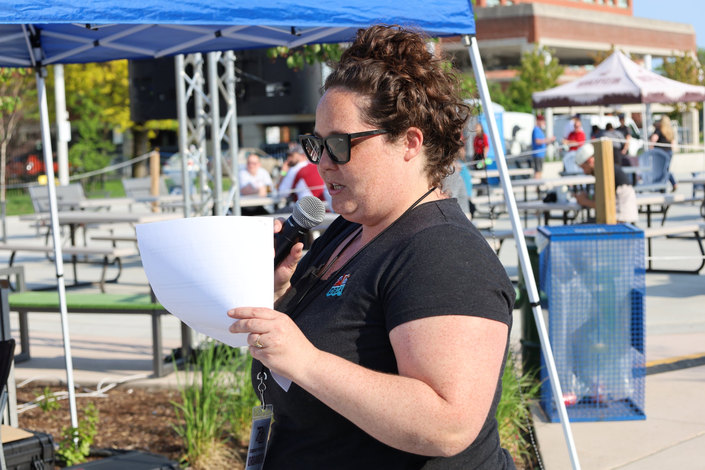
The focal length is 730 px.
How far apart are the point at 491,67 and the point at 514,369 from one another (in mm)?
44344

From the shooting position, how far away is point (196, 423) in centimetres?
387

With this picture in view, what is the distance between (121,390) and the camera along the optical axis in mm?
5301

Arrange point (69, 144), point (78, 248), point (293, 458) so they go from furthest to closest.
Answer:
point (69, 144), point (78, 248), point (293, 458)

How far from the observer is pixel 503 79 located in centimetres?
4419

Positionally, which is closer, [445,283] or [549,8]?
[445,283]

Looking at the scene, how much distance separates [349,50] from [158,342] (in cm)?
408

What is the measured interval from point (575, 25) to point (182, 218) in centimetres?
4729

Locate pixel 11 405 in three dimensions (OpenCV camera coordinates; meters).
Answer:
(-1.88, 0.94, 4.02)

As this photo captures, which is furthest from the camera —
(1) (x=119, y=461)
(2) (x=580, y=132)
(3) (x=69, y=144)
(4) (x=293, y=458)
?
(3) (x=69, y=144)

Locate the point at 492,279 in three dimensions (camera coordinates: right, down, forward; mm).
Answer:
(284, 90, 1484)

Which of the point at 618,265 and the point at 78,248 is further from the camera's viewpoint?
the point at 78,248

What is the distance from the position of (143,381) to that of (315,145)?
162 inches

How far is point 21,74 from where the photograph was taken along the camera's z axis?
8.32m

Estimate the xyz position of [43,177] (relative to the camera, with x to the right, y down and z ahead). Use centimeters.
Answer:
(-971, -182, 2291)

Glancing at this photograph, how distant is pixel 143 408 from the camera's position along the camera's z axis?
4844mm

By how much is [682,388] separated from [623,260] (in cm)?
119

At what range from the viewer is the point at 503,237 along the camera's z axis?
7.92 metres

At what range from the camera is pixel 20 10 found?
2.65 meters

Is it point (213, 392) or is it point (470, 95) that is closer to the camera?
point (470, 95)

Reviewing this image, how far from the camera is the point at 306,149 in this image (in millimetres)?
1888

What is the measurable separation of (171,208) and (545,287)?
12.4 meters

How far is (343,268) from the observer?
174 cm
